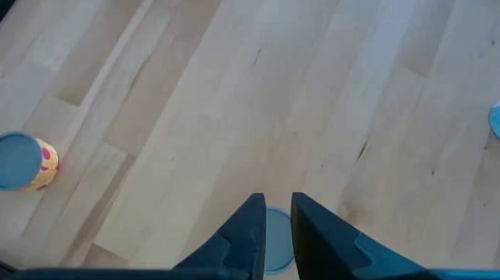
Along the tool axis, the can @ (18, 155) sits beyond the tool tip by 22 centimetres.
Compared with the jaws, the can @ (18, 155) is off to the left.
